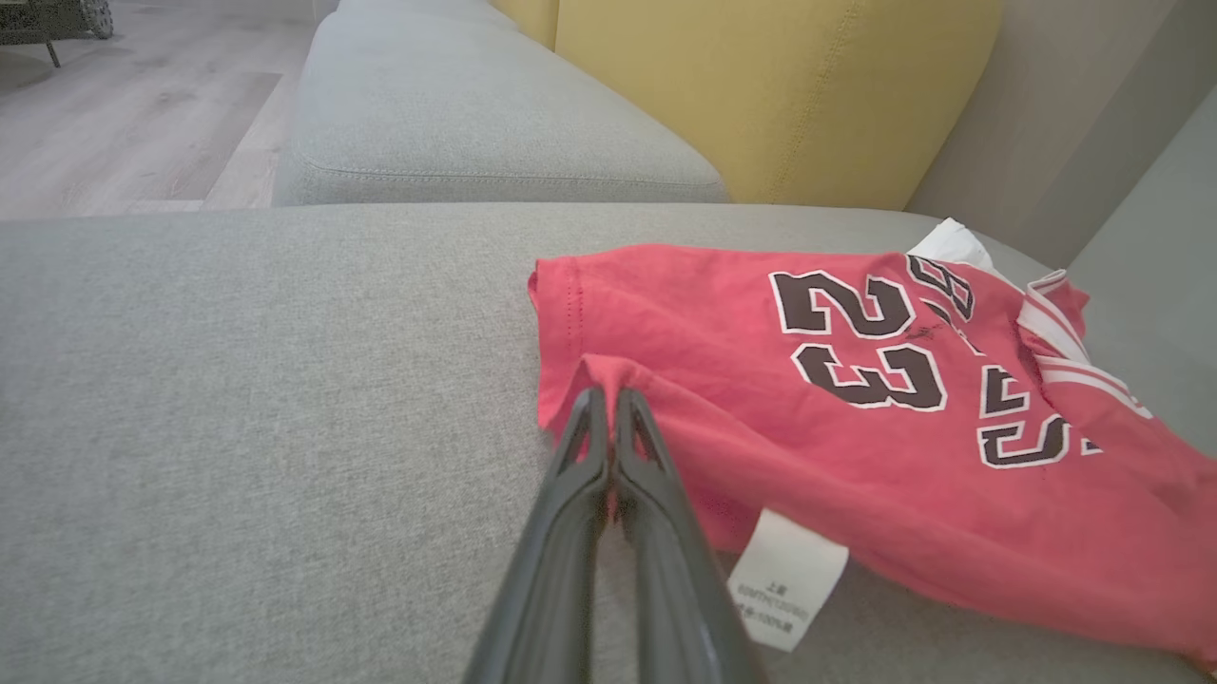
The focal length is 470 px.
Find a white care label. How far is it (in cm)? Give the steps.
Position in the image: (792, 563)
Endpoints: (738, 563), (821, 605)
Apparent size = √((821 − 738)² + (605 − 563)²) = 93 px
True size ≈ 2.4 cm
Depth = focal length × true size ÷ apparent size = 470 × 2.4 ÷ 93 = 12.1 cm
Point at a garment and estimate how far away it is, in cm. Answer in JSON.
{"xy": [953, 459], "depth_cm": 20.1}
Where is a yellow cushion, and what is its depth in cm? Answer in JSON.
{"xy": [813, 88], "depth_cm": 58.1}
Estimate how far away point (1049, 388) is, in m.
0.25
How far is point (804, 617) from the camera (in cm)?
11.4
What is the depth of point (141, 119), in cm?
125.5
